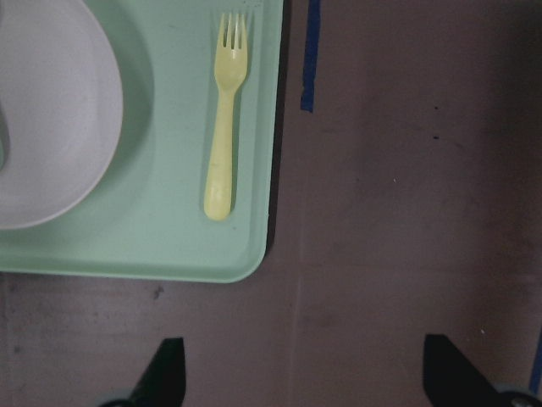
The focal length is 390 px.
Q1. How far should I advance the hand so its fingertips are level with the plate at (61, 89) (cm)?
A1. I'd say 16.4 centimetres.

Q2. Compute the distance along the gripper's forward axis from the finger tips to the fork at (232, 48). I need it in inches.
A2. 6.5 inches from the fingertips.

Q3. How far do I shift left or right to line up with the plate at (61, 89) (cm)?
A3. Maybe 17.9 centimetres to the left.

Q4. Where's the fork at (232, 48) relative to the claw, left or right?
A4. My answer: left.

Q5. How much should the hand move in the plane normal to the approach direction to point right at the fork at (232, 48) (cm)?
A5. Shift 4.4 centimetres to the left and 16.1 centimetres up.

